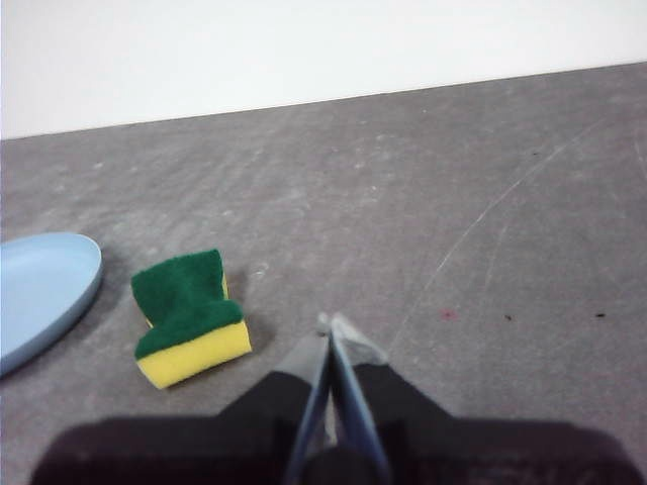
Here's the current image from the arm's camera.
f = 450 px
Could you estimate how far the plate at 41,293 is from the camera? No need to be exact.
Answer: roughly 40 cm
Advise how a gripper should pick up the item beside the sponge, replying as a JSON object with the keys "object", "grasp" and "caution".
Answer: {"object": "light blue plate", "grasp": "pinch the rim with one jaw above and one below or outside the edge", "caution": "keep it level and lift slowly so it doesn't tip or slip"}
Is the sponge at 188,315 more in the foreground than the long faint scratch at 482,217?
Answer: yep
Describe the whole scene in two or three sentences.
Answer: A dark grey, scuffed tabletop fills most of the view, with a pale, plain background beyond it. On the left are a yellow and green sponge and part of a light blue plate. The blurred tips of a gripper reach in from the bottom.
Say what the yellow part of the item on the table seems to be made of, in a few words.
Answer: Soft sponge foam
